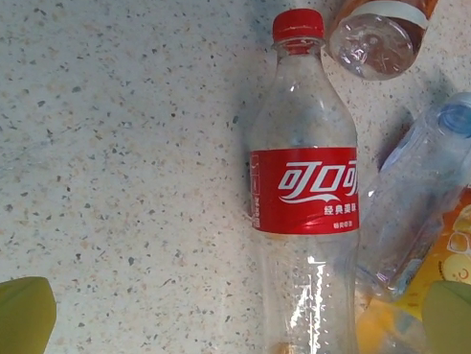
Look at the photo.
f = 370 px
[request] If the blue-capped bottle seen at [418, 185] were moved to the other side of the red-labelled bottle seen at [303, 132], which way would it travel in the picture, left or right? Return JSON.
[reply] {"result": "left"}
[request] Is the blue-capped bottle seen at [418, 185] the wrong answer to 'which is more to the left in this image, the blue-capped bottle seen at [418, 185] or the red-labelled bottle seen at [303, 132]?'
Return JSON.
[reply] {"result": "yes"}
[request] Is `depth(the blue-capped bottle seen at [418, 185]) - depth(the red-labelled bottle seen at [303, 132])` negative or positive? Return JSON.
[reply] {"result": "positive"}
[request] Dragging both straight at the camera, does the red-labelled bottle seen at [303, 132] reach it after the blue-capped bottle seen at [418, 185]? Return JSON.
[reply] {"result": "no"}
